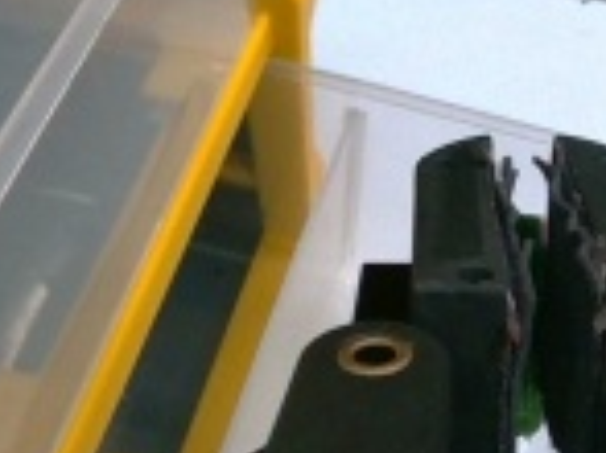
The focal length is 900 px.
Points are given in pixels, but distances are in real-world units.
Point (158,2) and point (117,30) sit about 14 mm from each other.
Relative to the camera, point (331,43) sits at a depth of 360 mm.
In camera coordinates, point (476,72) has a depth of 348 mm.
